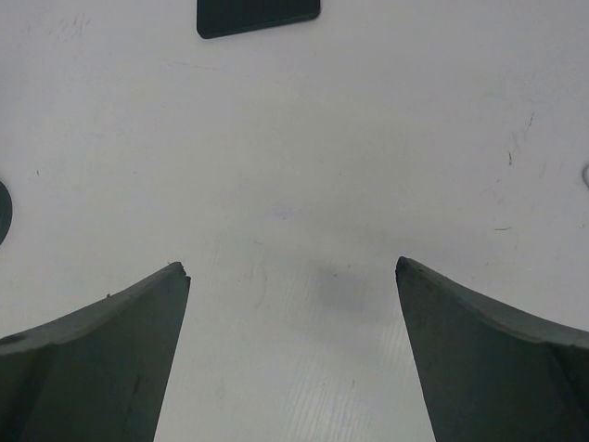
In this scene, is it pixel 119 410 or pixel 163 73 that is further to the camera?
pixel 163 73

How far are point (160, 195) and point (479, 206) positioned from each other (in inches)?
13.09

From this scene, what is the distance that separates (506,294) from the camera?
12.76 inches

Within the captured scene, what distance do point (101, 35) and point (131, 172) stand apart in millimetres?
192

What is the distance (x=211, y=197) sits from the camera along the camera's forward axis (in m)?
0.393

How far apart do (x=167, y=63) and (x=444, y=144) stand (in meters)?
0.329

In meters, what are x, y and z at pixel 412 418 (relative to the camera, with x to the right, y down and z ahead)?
(0.106, 0.178, 0.321)

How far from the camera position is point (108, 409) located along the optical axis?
85 mm

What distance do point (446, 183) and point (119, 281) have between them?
36.0 centimetres

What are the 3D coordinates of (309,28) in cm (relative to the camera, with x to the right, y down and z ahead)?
(1.7, -21.5, 40.5)

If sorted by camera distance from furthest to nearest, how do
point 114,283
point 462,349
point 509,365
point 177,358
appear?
point 114,283 → point 177,358 → point 462,349 → point 509,365

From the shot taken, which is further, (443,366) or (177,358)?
(177,358)

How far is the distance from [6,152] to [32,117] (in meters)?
0.055

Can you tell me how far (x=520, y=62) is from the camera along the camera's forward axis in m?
0.356

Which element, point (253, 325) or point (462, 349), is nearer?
point (462, 349)

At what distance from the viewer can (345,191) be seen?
1.205ft

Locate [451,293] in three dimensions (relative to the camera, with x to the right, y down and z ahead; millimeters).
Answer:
(45, 21, 103)

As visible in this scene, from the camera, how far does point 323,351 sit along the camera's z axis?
13.60 inches

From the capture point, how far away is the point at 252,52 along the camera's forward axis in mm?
413

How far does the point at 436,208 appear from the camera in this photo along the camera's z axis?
0.348 meters

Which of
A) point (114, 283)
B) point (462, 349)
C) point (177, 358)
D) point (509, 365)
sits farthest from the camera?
point (114, 283)

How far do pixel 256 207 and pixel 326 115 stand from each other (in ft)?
0.402

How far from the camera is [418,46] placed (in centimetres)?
37.8
